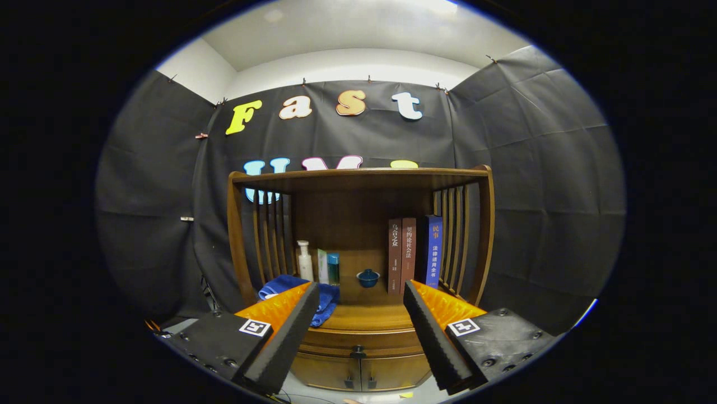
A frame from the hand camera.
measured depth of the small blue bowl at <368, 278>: 54.3 cm
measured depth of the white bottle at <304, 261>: 55.4 cm
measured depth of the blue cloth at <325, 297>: 39.0 cm
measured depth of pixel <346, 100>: 93.0 cm
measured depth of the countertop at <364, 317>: 37.1 cm
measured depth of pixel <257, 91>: 93.8 cm
